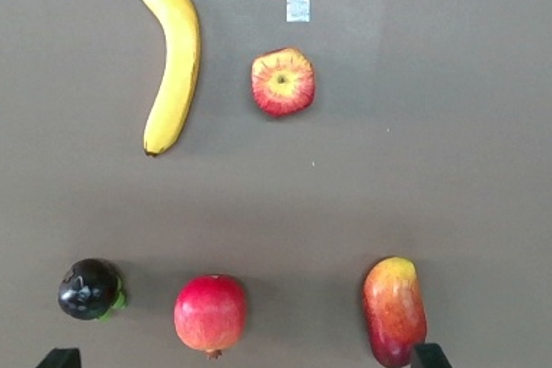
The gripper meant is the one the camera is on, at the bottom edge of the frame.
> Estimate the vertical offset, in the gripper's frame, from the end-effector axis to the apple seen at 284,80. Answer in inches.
It's 3.7 inches up.
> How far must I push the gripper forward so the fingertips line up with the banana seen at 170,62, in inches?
Around 16.2 inches forward.
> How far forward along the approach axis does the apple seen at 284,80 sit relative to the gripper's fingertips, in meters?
Something like 0.395 meters.
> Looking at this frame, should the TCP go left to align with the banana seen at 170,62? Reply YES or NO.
YES
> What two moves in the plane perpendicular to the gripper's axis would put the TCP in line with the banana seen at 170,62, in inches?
It's 4.2 inches left and 4.4 inches up.
